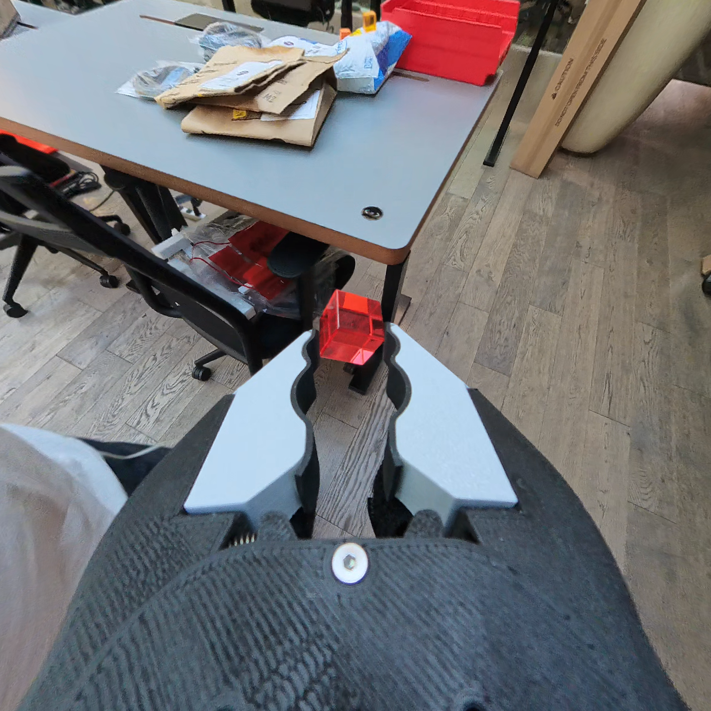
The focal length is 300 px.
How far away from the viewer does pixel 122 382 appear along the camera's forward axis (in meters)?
1.250

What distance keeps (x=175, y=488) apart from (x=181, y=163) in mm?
657

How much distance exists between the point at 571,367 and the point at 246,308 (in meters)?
1.393

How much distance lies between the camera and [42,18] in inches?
44.98

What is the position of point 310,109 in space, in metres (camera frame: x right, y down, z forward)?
(-0.083, -0.461, 0.558)

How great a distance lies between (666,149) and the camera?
2273 mm

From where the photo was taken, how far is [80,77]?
687mm

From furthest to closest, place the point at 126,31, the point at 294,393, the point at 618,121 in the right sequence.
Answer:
the point at 618,121 → the point at 126,31 → the point at 294,393

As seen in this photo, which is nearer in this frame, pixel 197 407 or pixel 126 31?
pixel 126 31

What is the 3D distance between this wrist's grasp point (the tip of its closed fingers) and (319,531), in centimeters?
106.5

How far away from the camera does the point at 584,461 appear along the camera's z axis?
115.1cm

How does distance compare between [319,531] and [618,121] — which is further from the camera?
[618,121]

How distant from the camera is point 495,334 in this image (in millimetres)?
1419

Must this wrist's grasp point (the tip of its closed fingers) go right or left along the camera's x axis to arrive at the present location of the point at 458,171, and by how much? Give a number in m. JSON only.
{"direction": "right", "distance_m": 0.708}

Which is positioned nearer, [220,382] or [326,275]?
[326,275]

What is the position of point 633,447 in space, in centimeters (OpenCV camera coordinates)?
(110.0, 36.3, 118.3)

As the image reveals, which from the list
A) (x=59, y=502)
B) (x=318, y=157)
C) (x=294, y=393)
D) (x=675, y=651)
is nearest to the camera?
(x=294, y=393)

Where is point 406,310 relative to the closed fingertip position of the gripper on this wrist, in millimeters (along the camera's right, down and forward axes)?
(246, -205, 1291)

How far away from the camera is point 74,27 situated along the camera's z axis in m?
0.834

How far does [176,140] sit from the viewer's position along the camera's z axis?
1.867 feet

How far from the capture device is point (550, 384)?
1304mm

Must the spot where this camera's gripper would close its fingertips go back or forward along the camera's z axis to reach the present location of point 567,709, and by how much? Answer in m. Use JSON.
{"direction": "back", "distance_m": 0.117}

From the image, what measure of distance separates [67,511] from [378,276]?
1.489 meters

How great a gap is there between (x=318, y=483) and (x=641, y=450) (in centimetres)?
126.9

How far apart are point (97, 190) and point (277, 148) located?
204.1cm

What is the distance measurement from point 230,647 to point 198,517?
25 millimetres

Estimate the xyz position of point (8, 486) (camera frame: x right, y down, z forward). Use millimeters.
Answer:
(-236, 89, 203)
